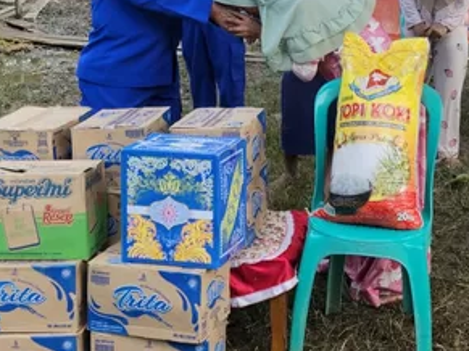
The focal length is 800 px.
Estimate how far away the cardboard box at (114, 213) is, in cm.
258.8
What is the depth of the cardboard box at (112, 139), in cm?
259.4
